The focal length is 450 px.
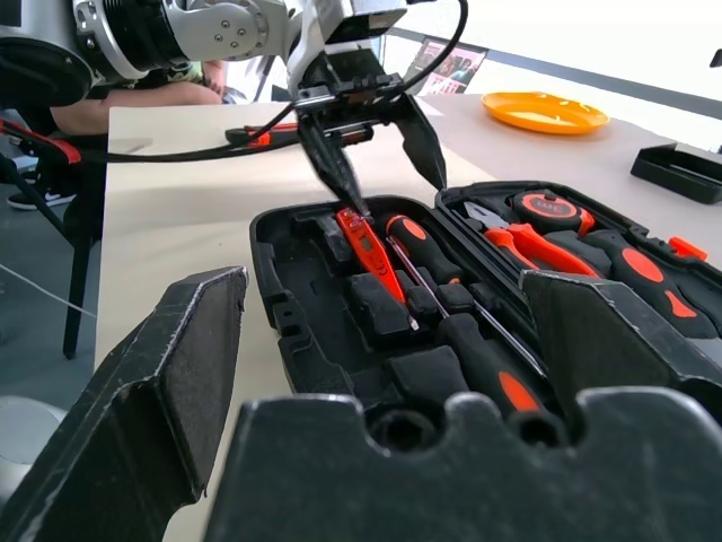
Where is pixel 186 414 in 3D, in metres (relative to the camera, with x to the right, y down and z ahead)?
(-0.025, 0.022, 0.065)

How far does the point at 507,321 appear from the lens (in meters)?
0.256

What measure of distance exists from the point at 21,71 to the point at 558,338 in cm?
35.9

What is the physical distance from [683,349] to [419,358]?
159 millimetres

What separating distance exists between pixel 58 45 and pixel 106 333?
0.191 meters

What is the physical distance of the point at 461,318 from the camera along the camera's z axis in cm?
23.9

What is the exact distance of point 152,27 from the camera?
0.977 feet

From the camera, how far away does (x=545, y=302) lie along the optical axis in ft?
0.302

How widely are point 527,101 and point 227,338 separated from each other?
79.8 centimetres

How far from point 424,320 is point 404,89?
0.164 metres

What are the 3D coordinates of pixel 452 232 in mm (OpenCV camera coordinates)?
(67, -24, 316)

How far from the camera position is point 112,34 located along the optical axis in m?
0.294

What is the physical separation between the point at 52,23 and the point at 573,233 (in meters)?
0.388

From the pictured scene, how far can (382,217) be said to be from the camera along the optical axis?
351 millimetres

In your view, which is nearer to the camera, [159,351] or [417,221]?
[159,351]

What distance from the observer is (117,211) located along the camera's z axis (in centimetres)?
36.8

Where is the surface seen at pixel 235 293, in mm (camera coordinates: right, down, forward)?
(-26, 6, 96)

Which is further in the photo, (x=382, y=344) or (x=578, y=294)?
(x=382, y=344)

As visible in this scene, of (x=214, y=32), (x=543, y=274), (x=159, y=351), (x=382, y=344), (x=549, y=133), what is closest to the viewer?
(x=159, y=351)

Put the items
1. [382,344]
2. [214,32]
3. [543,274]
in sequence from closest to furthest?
[543,274] < [382,344] < [214,32]

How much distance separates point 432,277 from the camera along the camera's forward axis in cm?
28.7

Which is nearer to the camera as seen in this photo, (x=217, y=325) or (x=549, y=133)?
(x=217, y=325)

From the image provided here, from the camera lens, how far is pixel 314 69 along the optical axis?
11.49 inches
